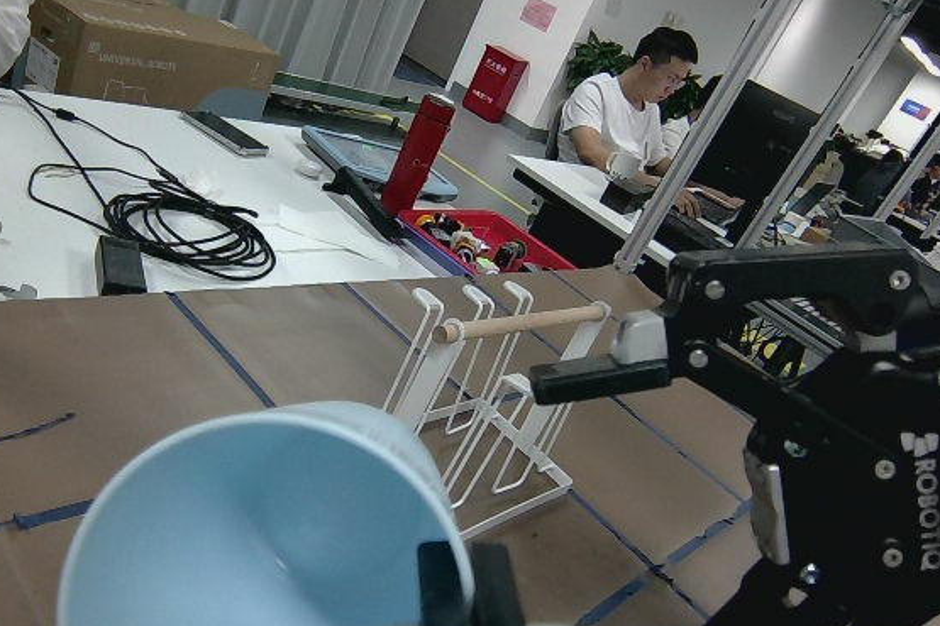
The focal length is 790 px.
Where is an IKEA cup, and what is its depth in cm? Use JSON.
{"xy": [258, 538], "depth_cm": 20.6}
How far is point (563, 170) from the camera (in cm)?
246.7
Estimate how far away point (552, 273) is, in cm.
131.1
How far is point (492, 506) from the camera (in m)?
0.70
